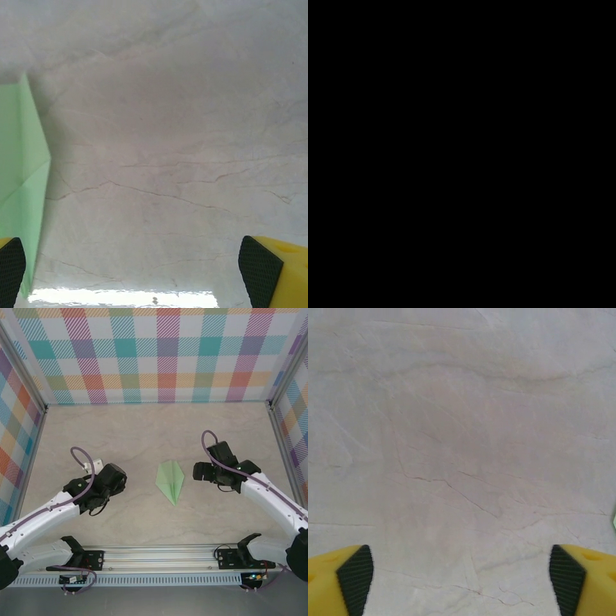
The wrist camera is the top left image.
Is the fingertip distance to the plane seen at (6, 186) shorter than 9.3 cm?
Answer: No
